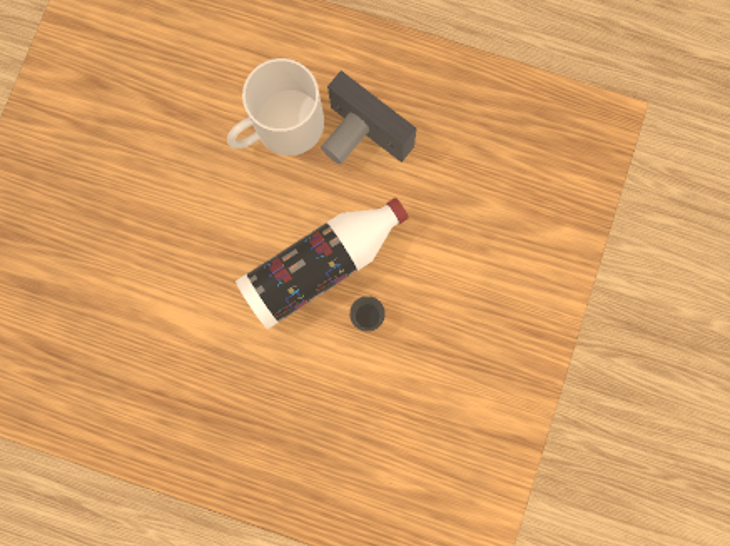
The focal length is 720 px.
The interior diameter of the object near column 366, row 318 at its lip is 3.4 cm.
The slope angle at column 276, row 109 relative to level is 0 deg.
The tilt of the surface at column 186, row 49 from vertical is 90 deg.
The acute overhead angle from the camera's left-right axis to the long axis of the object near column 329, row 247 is 33 deg.
